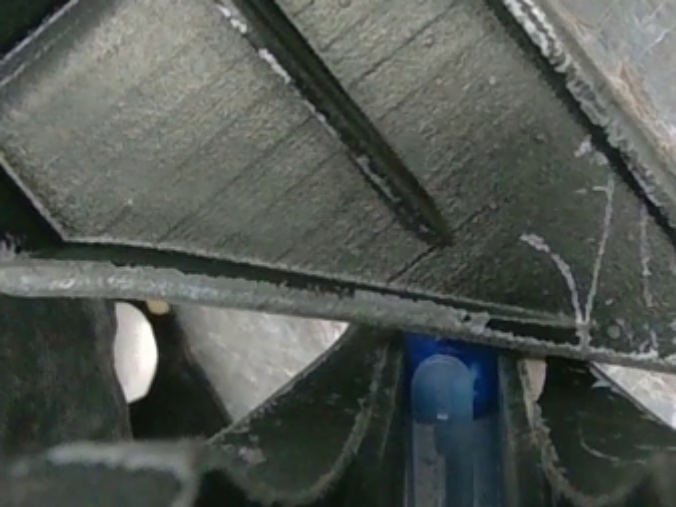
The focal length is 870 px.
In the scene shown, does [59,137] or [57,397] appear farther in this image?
[57,397]

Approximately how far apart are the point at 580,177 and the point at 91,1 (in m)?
0.056

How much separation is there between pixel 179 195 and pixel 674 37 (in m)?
0.220

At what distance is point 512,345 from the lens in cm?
9.7

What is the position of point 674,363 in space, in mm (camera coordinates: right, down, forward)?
(38, 12, 94)

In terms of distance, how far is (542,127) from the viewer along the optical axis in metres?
0.090

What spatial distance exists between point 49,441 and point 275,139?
0.324m

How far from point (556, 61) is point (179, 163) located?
42 millimetres

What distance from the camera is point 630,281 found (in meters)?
0.093

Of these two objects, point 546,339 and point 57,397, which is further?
point 57,397

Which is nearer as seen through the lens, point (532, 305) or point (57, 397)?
point (532, 305)

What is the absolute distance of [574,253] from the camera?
0.305ft

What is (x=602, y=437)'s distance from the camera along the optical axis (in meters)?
0.078

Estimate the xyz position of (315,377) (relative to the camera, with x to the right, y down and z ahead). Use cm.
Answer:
(-0.2, 1.4, 9.9)

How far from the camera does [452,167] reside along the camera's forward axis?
93mm

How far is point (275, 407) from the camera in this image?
3.62 inches

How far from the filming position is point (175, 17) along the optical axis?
9.4cm

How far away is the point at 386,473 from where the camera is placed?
83mm

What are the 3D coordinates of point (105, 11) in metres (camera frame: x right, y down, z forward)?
(-0.024, -0.026, 0.095)

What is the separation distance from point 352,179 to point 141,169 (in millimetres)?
23

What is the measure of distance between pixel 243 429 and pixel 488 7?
0.049 m
